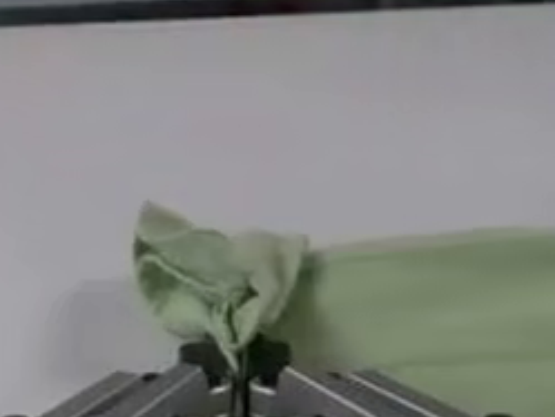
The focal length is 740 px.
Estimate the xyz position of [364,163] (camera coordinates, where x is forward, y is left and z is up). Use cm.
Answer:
(37.9, -4.2, 2.3)

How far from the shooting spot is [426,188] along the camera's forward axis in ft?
1.17

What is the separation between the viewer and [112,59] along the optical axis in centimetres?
50.3

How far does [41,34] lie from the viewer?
552mm

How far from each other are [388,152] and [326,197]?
0.189 feet

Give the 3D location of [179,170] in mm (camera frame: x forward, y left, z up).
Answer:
(367, 50, 19)

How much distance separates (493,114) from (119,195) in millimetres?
220

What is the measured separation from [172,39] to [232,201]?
0.792 ft

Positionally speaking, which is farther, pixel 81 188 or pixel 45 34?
pixel 45 34

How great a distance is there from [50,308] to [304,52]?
30.7cm

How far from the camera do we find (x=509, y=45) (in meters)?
0.53

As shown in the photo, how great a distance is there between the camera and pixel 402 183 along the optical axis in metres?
0.36

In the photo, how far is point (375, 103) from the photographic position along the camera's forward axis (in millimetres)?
443

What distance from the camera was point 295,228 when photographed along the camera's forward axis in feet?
1.06

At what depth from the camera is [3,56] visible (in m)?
0.51

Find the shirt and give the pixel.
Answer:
(221,275)

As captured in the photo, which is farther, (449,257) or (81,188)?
(81,188)

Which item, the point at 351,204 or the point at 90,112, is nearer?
the point at 351,204
